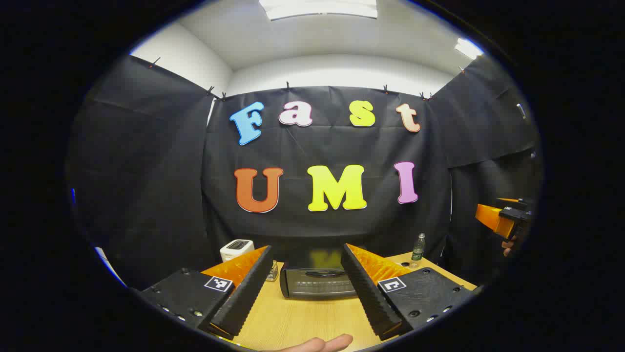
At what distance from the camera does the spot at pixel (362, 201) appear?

819 millimeters.

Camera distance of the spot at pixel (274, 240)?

786 millimeters.

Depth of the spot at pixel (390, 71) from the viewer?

1000 millimeters.

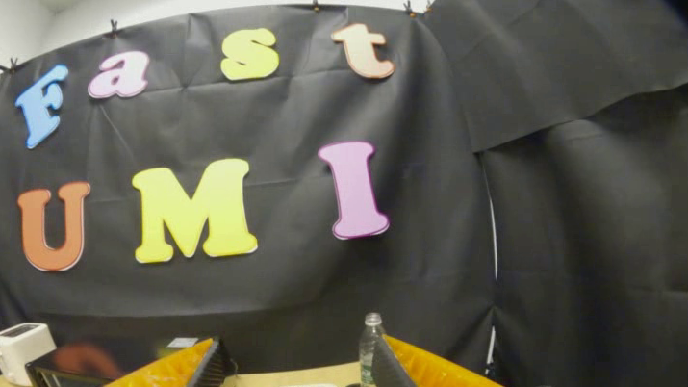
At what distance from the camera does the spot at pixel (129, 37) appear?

849 millimeters.

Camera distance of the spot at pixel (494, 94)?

841 millimeters.

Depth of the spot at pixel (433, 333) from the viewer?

837 millimeters.

